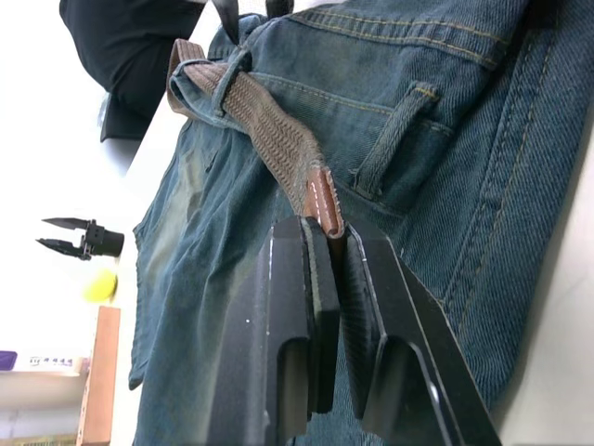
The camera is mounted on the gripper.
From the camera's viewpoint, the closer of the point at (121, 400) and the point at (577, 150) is the point at (577, 150).
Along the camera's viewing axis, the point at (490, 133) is 14 cm out.
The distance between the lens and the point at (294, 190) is 14 cm.
